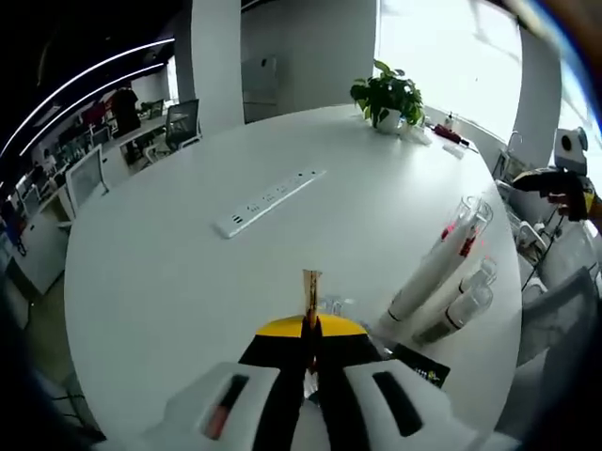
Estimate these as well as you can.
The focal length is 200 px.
how much further is the round white table at (169, 272) than the long white bottle at (435, 268) from the cam
5.4 inches
how much further is the potted plant at (388, 97) than the black card at (419, 367) from the cam
20.5 inches
how much further is the white power strip at (268, 202) than pixel (349, 241) from the cam
2.9 inches
how much further is pixel (402, 84) than pixel (407, 274) from the cam
14.2 inches
how much further is pixel (288, 97) than pixel (166, 277) from the cam
90.2 inches
how much further is pixel (295, 127) than pixel (137, 239) from the cam
19.7 inches
Find the real distance, not the image one, between the round white table at (169, 272) and the white power strip at (268, 202).
9.1 inches
